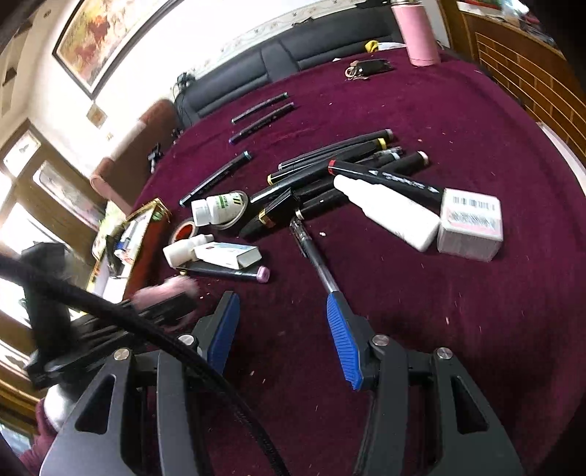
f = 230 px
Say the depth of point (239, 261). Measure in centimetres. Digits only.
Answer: 20.2
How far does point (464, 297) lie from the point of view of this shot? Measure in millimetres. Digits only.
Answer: 116
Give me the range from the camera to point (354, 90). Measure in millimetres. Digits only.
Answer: 321
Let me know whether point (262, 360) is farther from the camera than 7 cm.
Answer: Yes
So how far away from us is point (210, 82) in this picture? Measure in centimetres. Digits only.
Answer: 122.6
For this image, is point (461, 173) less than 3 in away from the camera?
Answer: No
